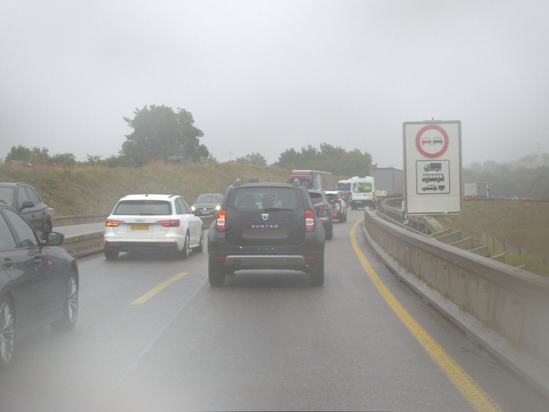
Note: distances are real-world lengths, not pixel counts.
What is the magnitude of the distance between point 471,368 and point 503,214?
3.31 meters

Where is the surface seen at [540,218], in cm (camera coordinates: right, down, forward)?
(564, 27, 2486)

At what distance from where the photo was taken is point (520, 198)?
2490 centimetres

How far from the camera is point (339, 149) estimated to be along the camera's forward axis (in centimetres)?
2538

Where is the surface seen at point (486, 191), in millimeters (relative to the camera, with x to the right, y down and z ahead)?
(4518, -299, 25086)

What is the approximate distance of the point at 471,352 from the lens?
81.7 ft

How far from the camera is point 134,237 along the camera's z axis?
80.3 feet

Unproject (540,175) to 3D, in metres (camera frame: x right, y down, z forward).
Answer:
(5.65, -0.63, 24.85)

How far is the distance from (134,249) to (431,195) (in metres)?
6.41

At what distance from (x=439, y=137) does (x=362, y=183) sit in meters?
1.91

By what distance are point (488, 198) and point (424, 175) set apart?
1449 millimetres

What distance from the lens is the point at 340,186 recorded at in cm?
2547

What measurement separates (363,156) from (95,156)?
18.8ft

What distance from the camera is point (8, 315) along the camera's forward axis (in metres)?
8.18

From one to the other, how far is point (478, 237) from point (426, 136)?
7.90 feet

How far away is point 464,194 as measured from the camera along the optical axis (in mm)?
25159

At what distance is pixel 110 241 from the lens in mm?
24490

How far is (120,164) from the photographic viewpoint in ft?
80.2
